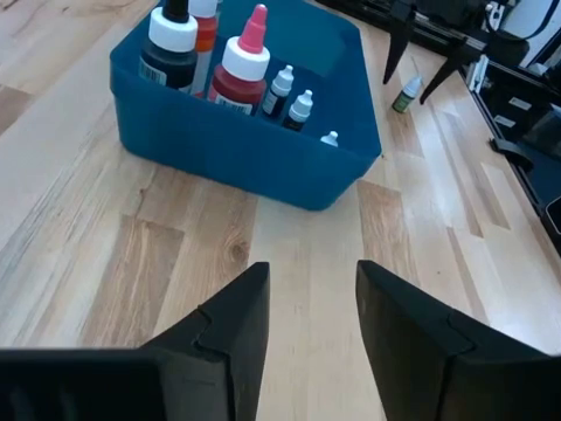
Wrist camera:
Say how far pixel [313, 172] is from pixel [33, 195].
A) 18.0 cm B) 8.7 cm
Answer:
A) 18.0 cm
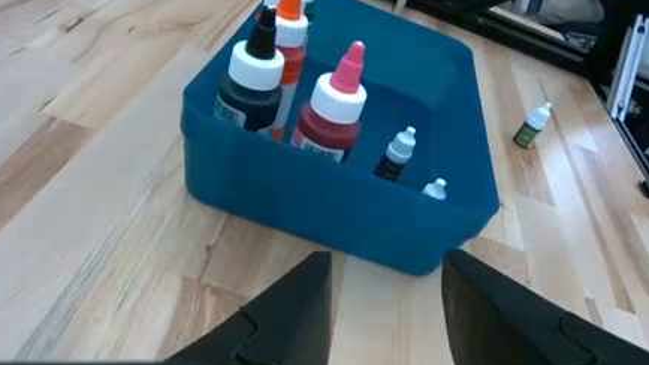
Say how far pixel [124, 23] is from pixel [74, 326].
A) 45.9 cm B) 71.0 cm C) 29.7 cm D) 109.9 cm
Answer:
C) 29.7 cm
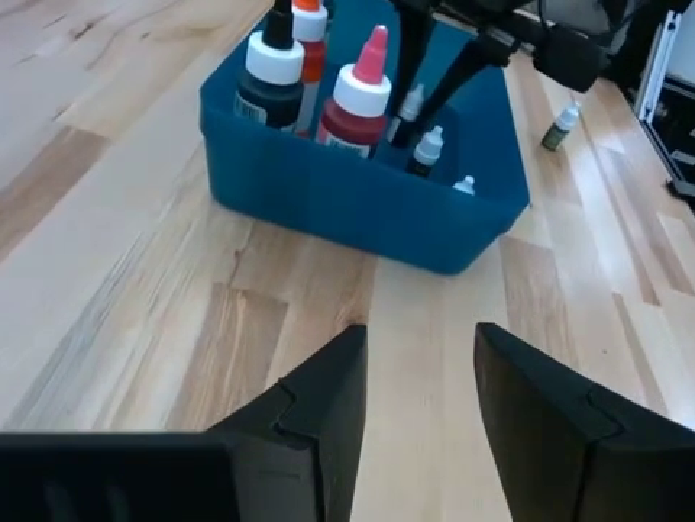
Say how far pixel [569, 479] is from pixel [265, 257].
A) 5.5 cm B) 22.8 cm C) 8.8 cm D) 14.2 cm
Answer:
B) 22.8 cm
